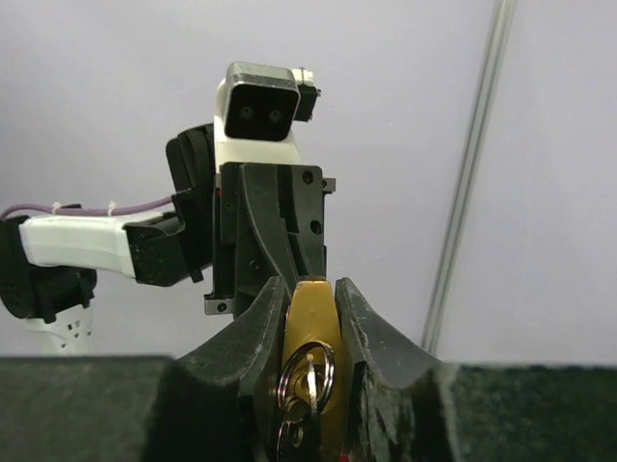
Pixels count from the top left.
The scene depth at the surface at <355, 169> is 89.5 centimeters.
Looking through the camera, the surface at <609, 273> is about 66.9 centimeters away.
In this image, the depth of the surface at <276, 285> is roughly 13.2 centimeters.
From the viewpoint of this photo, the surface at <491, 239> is 91.8 centimeters away.
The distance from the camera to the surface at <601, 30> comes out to 67.1 centimeters.
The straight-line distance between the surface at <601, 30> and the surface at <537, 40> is 12.5 centimeters.
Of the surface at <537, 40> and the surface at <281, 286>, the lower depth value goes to the surface at <281, 286>.
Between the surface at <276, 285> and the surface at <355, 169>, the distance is 78.5 centimeters.
